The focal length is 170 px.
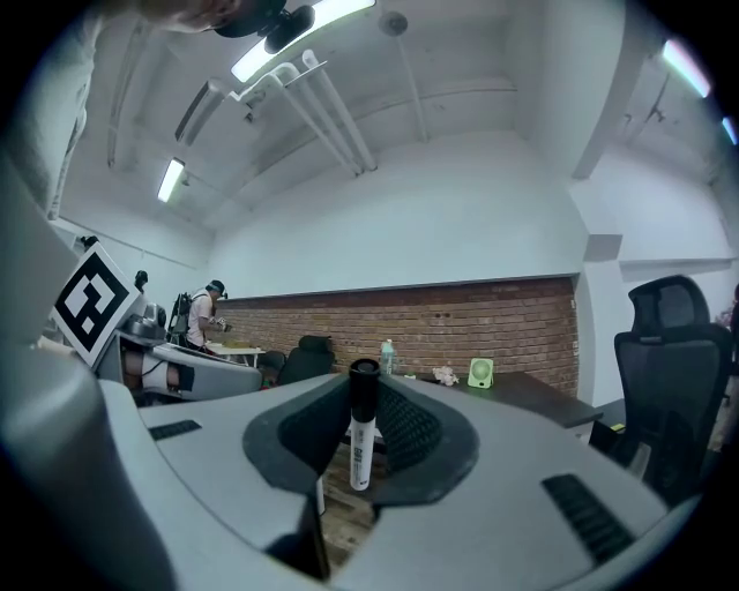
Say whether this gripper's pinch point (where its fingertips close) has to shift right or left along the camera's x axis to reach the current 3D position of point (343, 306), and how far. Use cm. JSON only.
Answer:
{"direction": "left", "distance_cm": 23.7}

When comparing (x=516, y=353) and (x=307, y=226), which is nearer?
(x=516, y=353)

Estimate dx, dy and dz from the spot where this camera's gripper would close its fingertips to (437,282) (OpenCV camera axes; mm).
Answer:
(503, -125, 1117)

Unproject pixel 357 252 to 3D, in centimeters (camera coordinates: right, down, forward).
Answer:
(-10.6, -36.4, 156.3)

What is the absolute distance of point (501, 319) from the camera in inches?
43.19

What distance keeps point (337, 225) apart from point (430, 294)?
1.15 meters

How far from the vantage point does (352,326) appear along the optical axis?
1.56 metres

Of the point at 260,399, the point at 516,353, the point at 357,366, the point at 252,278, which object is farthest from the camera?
the point at 252,278

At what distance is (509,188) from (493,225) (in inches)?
17.13

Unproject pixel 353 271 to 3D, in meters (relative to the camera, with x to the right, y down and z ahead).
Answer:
(-0.134, -0.179, 1.527)

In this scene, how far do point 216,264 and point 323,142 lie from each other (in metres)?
3.33

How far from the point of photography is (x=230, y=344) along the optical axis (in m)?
1.82

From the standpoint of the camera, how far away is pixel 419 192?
1.45 m

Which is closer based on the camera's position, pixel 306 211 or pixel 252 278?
pixel 306 211

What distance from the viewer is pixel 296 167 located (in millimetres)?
2063

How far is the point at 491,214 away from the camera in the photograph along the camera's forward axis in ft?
3.76

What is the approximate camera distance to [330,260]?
166.3 cm

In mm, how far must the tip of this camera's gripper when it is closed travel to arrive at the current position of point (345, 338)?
1519

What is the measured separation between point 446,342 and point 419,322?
9.98 inches

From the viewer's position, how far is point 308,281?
67.65 inches

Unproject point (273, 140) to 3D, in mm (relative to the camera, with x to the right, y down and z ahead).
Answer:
(-1253, -1986, 1675)

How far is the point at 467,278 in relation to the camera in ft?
3.74

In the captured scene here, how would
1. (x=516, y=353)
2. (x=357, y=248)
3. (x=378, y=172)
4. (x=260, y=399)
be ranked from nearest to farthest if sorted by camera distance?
(x=260, y=399)
(x=516, y=353)
(x=357, y=248)
(x=378, y=172)

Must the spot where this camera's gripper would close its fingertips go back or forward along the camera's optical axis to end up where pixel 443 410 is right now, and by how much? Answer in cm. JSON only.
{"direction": "back", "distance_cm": 4.8}

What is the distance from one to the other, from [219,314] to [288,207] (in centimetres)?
239.1

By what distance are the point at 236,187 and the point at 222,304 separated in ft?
6.98

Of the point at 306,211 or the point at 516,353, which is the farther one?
the point at 306,211
